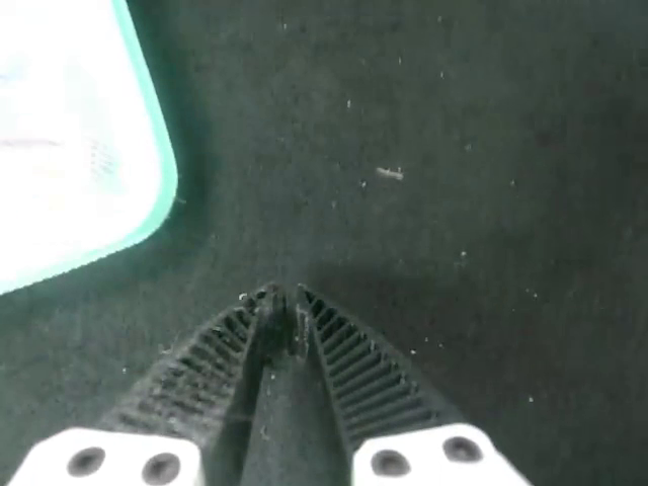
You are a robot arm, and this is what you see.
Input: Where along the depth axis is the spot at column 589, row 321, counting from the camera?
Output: The spot at column 589, row 321 appears at a camera distance of 13.9 cm.
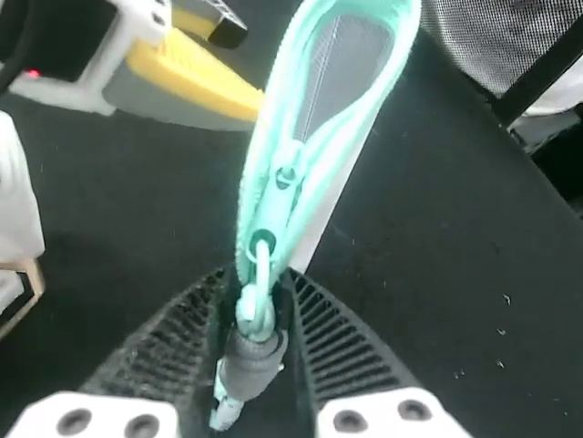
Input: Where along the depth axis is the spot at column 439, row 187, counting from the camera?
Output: The spot at column 439, row 187 appears at a camera distance of 40.4 cm.
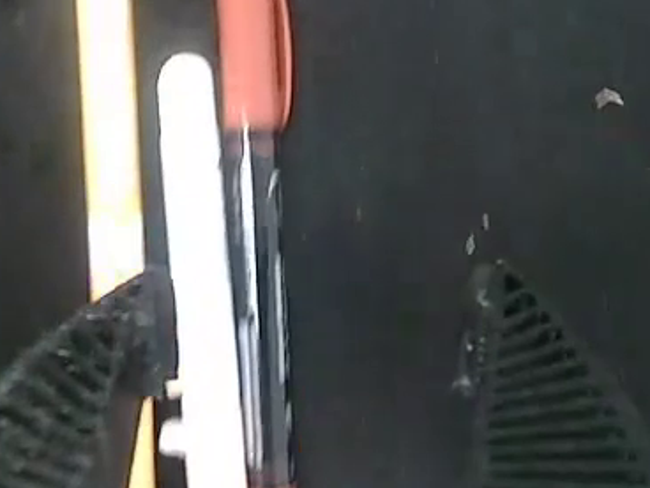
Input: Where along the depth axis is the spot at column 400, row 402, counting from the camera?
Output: The spot at column 400, row 402 appears at a camera distance of 18.5 cm.
